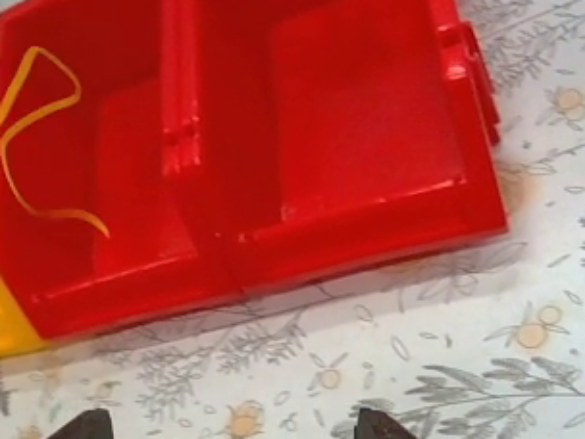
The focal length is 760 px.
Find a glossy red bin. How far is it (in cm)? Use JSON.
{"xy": [339, 118], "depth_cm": 37.7}
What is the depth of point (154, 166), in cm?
43.4
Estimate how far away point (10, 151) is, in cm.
40.2
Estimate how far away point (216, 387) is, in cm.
37.7
